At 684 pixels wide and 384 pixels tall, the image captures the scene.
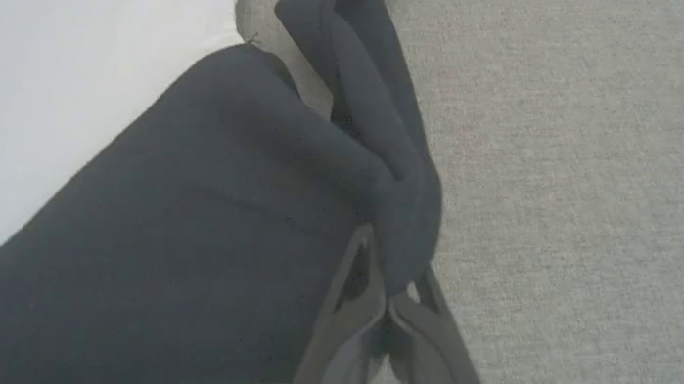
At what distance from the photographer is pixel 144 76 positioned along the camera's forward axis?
0.751 feet

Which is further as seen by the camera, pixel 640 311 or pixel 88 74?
pixel 88 74

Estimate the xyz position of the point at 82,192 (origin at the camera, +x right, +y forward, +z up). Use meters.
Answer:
(-0.093, 0.179, -0.001)

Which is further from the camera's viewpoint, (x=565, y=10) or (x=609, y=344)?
(x=565, y=10)

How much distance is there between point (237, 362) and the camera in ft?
0.522

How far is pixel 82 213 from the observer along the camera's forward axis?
0.575 feet

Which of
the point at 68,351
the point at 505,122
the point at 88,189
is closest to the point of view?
the point at 68,351

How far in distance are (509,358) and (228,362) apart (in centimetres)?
9.5

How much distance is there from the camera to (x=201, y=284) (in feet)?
0.552

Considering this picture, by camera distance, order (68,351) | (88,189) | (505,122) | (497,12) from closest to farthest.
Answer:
(68,351) → (88,189) → (505,122) → (497,12)

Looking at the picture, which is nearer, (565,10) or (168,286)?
(168,286)

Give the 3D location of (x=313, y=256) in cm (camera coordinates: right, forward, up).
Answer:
(-0.9, 16.8, -2.3)

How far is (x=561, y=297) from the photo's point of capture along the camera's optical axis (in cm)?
17.4

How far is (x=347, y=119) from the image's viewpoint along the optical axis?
181 mm

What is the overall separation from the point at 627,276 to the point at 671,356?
0.101ft

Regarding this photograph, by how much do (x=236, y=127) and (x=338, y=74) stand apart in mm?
43

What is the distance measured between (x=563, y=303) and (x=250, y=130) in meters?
0.131

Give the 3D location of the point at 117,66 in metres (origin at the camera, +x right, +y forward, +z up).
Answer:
(-0.107, 0.237, 0.060)

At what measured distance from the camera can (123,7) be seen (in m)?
0.262

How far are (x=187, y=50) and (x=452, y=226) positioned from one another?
0.499ft

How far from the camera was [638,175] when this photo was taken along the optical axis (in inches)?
7.79

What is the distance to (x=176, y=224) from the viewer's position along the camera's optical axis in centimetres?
17.6

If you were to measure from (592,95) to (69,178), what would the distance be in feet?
0.739
